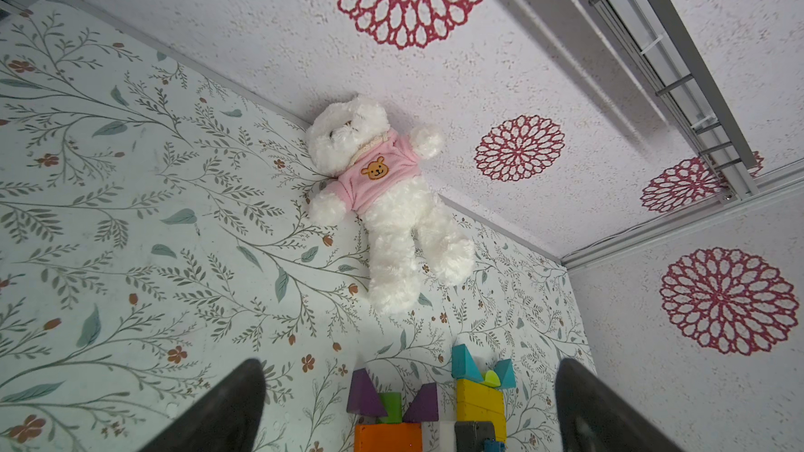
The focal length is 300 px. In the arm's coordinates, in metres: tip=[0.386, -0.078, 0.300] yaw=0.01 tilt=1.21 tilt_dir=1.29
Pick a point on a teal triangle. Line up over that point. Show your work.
Teal triangle: pixel (464, 369)
Where the gripper would land: (223, 421)
Error right in the picture ≈ 0.294 m
Error up in the picture ≈ 0.068 m
Picture right, in the arm's axes = (cos(yaw), sin(yaw)) = (cos(0.01), sin(0.01)) = (1.000, 0.010)
Picture up, in the arm's axes = (-sin(yaw), cos(yaw)) = (-0.010, 1.000)
Move = error right × picture right + error up × picture up = 0.294 × (1.000, 0.010) + 0.068 × (-0.010, 1.000) = (0.293, 0.071) m
Target = tip + move = (0.386, -0.078) + (0.293, 0.071) = (0.679, -0.007) m
Distance to move = √(0.293² + 0.071²) = 0.301 m
Lined up to begin with (within 0.02 m)? 0.301 ≥ 0.02, so no
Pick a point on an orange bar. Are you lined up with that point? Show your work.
Orange bar: pixel (382, 439)
Where the gripper would land: (223, 421)
Error right in the picture ≈ 0.167 m
Error up in the picture ≈ -0.011 m
Picture right, in the arm's axes = (cos(yaw), sin(yaw)) = (cos(0.01), sin(0.01)) = (1.000, 0.010)
Picture up, in the arm's axes = (-sin(yaw), cos(yaw)) = (-0.010, 1.000)
Move = error right × picture right + error up × picture up = 0.167 × (1.000, 0.010) + (-0.011) × (-0.010, 1.000) = (0.167, -0.009) m
Target = tip + move = (0.386, -0.078) + (0.167, -0.009) = (0.553, -0.087) m
Distance to move = √(0.167² + (-0.009)²) = 0.167 m
Lined up (within 0.02 m)? 0.167 ≥ 0.02, so no
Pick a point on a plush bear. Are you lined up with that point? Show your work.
Plush bear: pixel (358, 150)
Where the gripper would land: (223, 421)
Error right in the picture ≈ 0.057 m
Error up in the picture ≈ 0.302 m
Picture right, in the arm's axes = (cos(yaw), sin(yaw)) = (cos(0.01), sin(0.01)) = (1.000, 0.010)
Picture up, in the arm's axes = (-sin(yaw), cos(yaw)) = (-0.010, 1.000)
Move = error right × picture right + error up × picture up = 0.057 × (1.000, 0.010) + 0.302 × (-0.010, 1.000) = (0.054, 0.303) m
Target = tip + move = (0.386, -0.078) + (0.054, 0.303) = (0.440, 0.225) m
Distance to move = √(0.054² + 0.303²) = 0.308 m
Lined up (within 0.02 m)? 0.308 ≥ 0.02, so no
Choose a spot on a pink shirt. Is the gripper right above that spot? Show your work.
Pink shirt: pixel (388, 163)
Where the gripper would land: (223, 421)
Error right in the picture ≈ 0.100 m
Error up in the picture ≈ 0.292 m
Picture right, in the arm's axes = (cos(yaw), sin(yaw)) = (cos(0.01), sin(0.01)) = (1.000, 0.010)
Picture up, in the arm's axes = (-sin(yaw), cos(yaw)) = (-0.010, 1.000)
Move = error right × picture right + error up × picture up = 0.100 × (1.000, 0.010) + 0.292 × (-0.010, 1.000) = (0.097, 0.293) m
Target = tip + move = (0.386, -0.078) + (0.097, 0.293) = (0.483, 0.215) m
Distance to move = √(0.097² + 0.293²) = 0.309 m
Lined up (within 0.02 m)? 0.309 ≥ 0.02, so no
